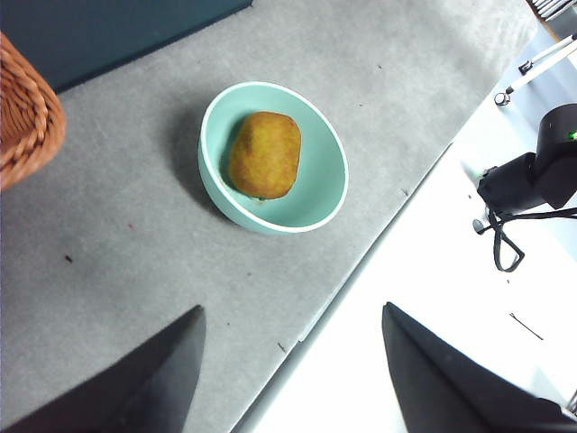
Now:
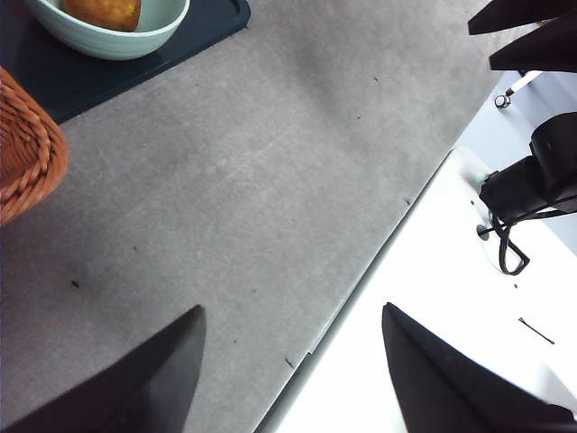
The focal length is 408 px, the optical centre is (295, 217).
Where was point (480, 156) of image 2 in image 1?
[478, 153]
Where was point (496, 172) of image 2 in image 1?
[494, 167]
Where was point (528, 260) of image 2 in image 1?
[523, 254]
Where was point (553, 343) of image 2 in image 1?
[542, 339]
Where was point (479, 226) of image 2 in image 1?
[475, 221]
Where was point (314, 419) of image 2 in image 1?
[304, 403]
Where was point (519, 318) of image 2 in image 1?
[510, 313]
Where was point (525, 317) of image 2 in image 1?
[515, 311]
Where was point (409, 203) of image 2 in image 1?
[407, 194]
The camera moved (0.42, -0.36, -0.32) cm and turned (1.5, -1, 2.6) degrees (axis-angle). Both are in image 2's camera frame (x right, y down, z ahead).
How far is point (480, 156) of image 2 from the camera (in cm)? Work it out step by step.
In image 1: (478, 153)
Lens distortion: small
Without the rotation = (478, 153) rotated by (-1.5, 1, -2.6) degrees = (483, 155)
Parallax in x = 483 - 480 = 3 px, too small to triangulate
Depth by eye ~ 53.8 cm
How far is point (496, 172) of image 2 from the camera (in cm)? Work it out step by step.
In image 1: (494, 167)
Lens distortion: small
Without the rotation = (494, 167) rotated by (-1.5, 1, -2.6) degrees = (500, 168)
Parallax in x = 500 - 496 = 4 px, too small to triangulate
Depth by eye ~ 51.3 cm
